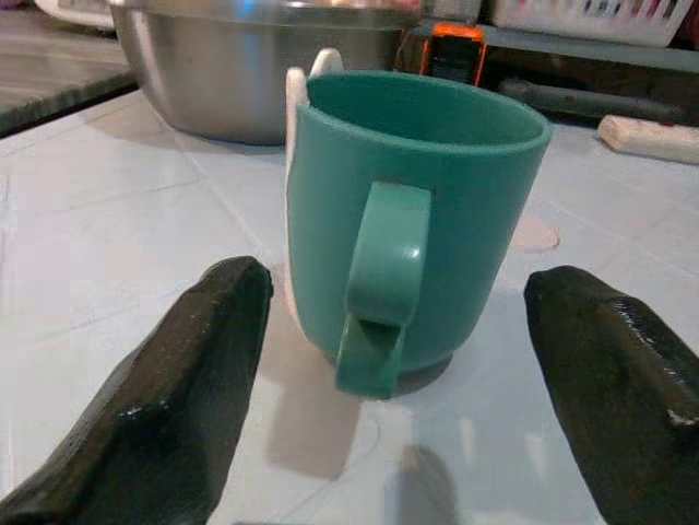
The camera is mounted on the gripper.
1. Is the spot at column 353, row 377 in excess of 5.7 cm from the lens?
yes
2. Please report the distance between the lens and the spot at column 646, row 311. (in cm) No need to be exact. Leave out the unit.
7
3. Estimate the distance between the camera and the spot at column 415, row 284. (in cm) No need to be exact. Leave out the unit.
9
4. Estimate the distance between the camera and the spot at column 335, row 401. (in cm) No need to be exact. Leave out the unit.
15
